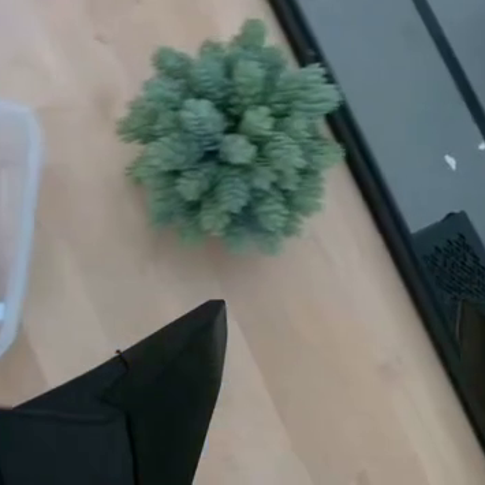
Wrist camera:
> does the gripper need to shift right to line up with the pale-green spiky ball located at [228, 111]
nope
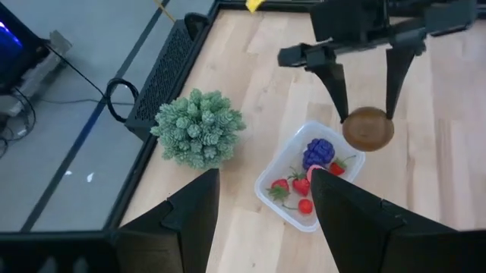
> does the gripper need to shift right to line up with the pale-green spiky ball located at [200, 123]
nope
